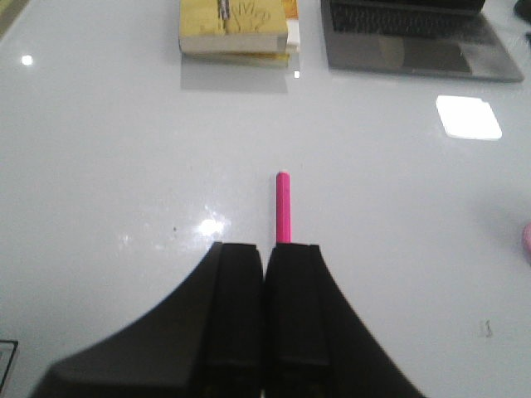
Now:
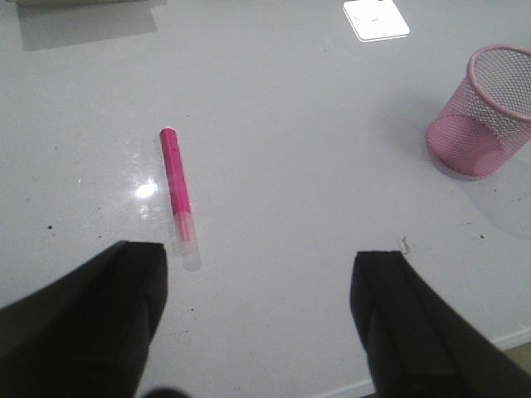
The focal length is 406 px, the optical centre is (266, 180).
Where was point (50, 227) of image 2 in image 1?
[175, 229]
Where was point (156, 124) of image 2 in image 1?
[275, 167]
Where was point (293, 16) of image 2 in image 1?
[406, 102]
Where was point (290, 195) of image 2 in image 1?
[382, 253]
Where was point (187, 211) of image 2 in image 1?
hidden
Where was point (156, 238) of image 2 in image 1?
hidden
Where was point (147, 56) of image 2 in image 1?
[276, 112]
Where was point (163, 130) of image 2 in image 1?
[279, 172]
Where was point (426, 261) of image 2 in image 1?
[507, 349]
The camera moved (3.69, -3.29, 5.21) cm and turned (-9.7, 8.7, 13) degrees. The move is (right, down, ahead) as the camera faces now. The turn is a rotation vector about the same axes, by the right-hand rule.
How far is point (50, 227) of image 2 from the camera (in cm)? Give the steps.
In image 1: (175, 229)
Lens distortion: small
Corrected for the turn = (175, 229) rotated by (9.7, -8.7, -13) degrees = (115, 188)
Shift in x = 115 - 50 = 65 px
Pixels from centre = 115 - 266 = -151 px
Depth = (focal length * move right - pixels from centre * move ahead) / shift = (406 * 3.69 - (-151) * 5.21) / 65 = (1498.14 - (-786.71)) / 65 = 2284.85 / 65 = 35.2 cm
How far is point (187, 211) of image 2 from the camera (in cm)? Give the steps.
In image 1: hidden, so can't triangulate
Estimated depth ~ 36.2 cm
